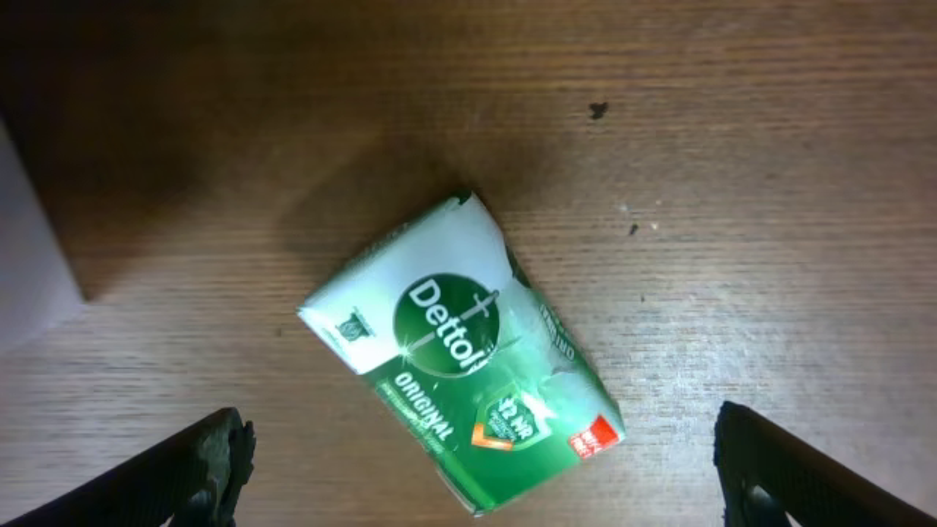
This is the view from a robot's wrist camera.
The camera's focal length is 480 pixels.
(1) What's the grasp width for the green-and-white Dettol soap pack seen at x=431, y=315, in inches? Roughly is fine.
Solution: 2in
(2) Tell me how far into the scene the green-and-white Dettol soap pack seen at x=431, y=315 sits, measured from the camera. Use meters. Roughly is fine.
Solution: 0.12m
